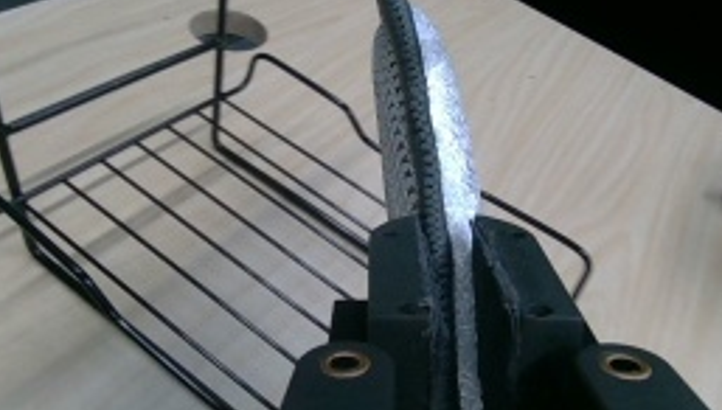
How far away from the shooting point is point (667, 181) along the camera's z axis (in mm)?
409

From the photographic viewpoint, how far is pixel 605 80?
0.487 m

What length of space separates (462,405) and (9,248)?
237 mm

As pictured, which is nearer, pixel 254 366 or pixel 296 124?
pixel 254 366

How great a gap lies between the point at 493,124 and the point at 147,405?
0.277 meters

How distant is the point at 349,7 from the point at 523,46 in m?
0.145

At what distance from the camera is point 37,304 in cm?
24.4

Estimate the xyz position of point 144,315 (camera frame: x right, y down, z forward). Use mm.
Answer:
(-88, 45, 251)

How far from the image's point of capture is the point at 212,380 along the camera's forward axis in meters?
0.236

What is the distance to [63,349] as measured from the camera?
0.233m

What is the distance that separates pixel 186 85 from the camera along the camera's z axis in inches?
14.26

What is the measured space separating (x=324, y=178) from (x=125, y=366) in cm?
14.3

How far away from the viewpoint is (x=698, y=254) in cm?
36.1

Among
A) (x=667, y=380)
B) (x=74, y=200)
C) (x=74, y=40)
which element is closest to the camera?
(x=667, y=380)

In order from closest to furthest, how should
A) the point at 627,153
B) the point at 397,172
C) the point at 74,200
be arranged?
the point at 397,172 → the point at 74,200 → the point at 627,153

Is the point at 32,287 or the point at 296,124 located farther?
the point at 296,124

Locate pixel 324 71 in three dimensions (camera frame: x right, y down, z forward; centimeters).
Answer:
(-2.3, -8.7, 40.3)

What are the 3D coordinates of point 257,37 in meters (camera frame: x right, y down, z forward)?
(-0.068, -0.111, 0.411)

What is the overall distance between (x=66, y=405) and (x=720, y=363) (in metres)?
0.303

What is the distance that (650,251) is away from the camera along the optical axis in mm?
352

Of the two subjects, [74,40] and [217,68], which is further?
[74,40]

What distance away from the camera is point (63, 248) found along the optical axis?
10.45 inches
